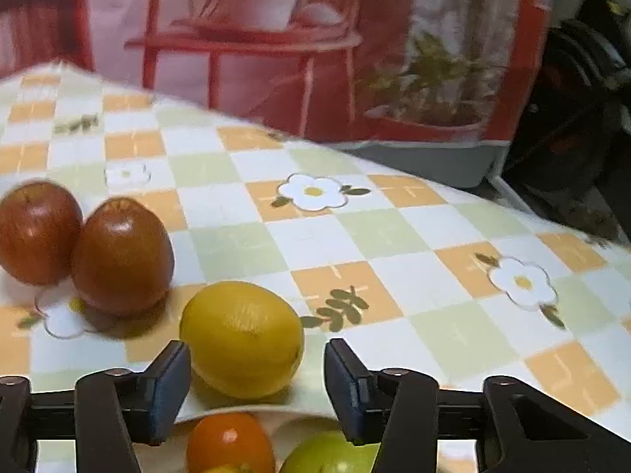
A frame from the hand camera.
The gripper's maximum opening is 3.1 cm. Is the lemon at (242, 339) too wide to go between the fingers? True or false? true
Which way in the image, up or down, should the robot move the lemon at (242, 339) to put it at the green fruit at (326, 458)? down
